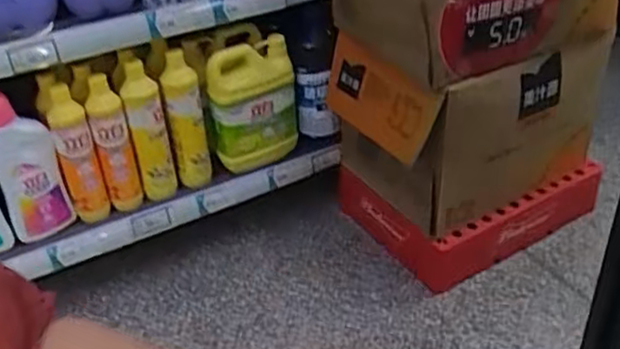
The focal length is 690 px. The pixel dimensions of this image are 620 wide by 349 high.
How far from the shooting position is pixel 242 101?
1159 millimetres

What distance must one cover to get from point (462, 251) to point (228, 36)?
53.5cm

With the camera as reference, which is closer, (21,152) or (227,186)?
(21,152)

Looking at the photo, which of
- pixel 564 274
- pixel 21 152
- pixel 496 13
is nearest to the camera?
pixel 496 13

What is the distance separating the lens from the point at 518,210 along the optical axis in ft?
3.86

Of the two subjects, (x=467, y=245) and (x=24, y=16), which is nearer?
(x=24, y=16)

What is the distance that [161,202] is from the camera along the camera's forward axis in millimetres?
1183

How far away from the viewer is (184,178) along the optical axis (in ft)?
3.93

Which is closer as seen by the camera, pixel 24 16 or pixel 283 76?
pixel 24 16

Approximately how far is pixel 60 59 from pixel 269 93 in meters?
0.34

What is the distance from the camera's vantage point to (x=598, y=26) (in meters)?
1.08

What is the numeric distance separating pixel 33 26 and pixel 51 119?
141 mm

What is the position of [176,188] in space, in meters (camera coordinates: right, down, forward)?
(-0.231, 0.024, 1.196)

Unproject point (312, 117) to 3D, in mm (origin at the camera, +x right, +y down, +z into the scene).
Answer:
(5, -102, 1240)

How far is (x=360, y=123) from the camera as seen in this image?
1083mm

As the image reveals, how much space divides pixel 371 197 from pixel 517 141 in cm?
29.1

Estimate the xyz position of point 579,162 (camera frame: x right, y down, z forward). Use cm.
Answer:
(47.9, -2.2, 121.4)

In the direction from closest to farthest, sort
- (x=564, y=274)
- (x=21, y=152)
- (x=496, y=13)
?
(x=496, y=13)
(x=21, y=152)
(x=564, y=274)

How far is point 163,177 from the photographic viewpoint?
3.841 feet

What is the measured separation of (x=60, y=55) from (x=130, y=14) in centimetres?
12.1

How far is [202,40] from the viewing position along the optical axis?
114.3cm

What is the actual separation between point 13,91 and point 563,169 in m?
0.91

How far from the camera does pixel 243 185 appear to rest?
4.029 feet
